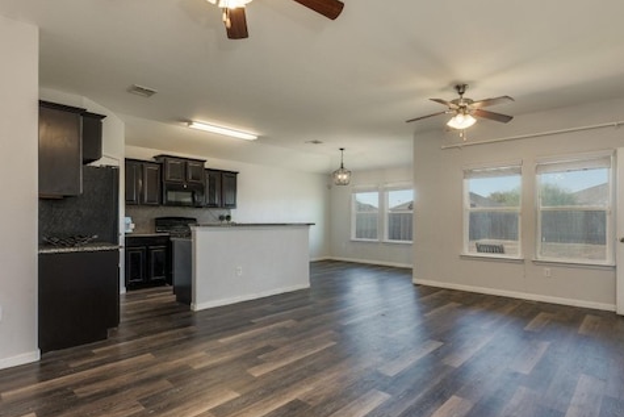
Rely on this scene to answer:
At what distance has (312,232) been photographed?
9.95 m

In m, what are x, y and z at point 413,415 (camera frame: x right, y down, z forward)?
(0.64, 1.28, 2.11)

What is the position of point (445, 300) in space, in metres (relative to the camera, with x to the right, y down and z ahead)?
(1.97, 1.35, 4.95)

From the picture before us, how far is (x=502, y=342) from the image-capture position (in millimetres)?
3237

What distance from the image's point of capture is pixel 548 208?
191 inches

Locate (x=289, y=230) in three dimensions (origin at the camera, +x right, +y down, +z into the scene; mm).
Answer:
(-337, 381, 5945)

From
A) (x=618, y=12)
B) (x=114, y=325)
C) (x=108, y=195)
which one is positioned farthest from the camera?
(x=108, y=195)

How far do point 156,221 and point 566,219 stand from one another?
7000mm

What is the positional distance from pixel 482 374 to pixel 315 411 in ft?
4.48

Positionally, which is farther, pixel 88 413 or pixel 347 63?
pixel 347 63

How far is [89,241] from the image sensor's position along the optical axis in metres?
4.21

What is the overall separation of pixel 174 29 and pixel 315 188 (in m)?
7.28

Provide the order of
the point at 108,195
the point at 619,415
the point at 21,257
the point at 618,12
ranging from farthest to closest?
the point at 108,195
the point at 21,257
the point at 618,12
the point at 619,415

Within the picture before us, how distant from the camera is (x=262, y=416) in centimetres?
218

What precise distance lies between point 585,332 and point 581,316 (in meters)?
0.72

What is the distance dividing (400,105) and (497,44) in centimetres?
181

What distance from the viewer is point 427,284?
6.09 metres

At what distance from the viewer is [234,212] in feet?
27.7

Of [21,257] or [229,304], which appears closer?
[21,257]

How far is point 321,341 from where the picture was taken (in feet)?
11.3

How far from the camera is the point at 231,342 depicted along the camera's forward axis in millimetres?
3478

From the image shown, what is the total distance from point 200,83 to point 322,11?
2.56m

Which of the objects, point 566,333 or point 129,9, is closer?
point 129,9
